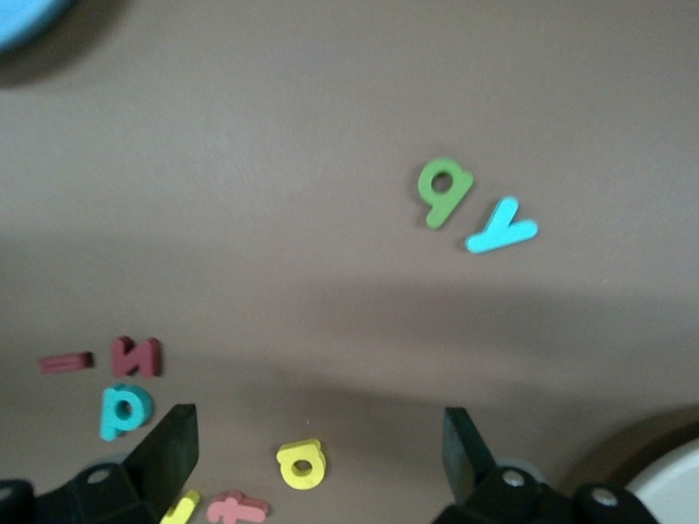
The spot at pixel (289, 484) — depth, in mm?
235mm
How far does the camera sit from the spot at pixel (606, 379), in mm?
222mm
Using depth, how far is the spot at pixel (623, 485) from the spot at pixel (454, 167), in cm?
19.4cm
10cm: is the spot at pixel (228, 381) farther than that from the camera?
yes
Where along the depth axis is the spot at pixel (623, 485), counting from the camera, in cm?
22.6cm
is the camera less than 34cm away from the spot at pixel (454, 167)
yes
